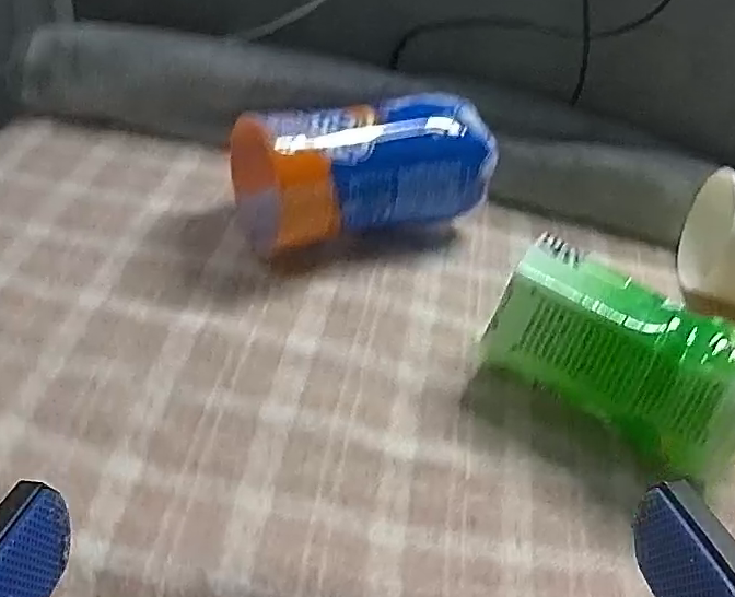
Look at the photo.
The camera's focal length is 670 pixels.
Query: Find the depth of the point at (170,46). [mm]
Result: 361
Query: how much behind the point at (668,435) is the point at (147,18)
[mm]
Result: 157
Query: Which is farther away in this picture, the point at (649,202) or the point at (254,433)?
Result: point at (649,202)
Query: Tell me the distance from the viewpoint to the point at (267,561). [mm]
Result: 207
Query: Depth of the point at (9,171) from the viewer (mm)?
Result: 334
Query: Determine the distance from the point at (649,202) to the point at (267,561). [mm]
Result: 303
